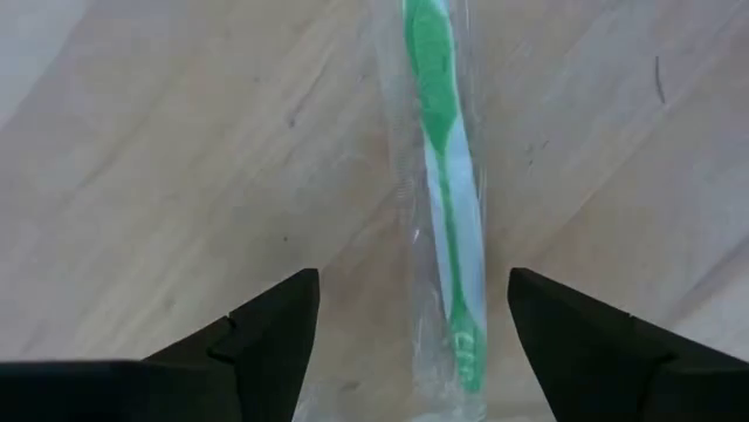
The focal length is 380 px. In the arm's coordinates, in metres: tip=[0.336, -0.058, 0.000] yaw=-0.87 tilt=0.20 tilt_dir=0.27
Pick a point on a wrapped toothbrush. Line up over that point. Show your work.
Wrapped toothbrush: at (451, 236)
Going straight down, the gripper lands at: (407, 271)
Offset right in the picture: about 0.013 m
Offset up in the picture: about 0.011 m
Picture right, in the arm's axes = (cos(yaw), sin(yaw)) = (cos(-0.87), sin(-0.87)) = (0.645, -0.764)
Picture up, in the arm's axes = (-sin(yaw), cos(yaw)) = (0.764, 0.645)
Move = offset right * picture right + offset up * picture up = 0.013 * (0.645, -0.764) + 0.011 * (0.764, 0.645) = (0.017, -0.003) m
Goal = tip + move = (0.336, -0.058) + (0.017, -0.003) = (0.353, -0.061) m
Length of the move = sqrt(0.017^2 + (-0.003)^2) = 0.017 m
Lined up already (within 0.02 m)? 0.017 < 0.02, so yes
